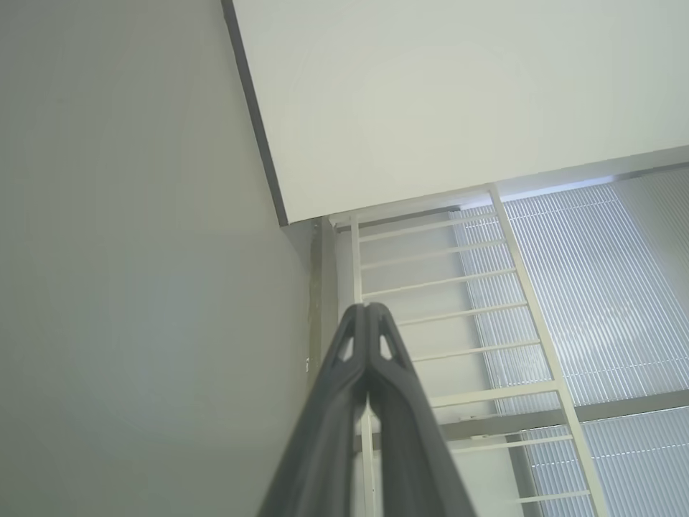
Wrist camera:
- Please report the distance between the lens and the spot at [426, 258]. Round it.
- About 1.6 m.
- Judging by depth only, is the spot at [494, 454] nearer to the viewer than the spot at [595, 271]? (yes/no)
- Yes.
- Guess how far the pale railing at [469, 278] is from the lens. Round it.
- About 1.5 m.
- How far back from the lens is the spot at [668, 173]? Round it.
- About 1.5 m.
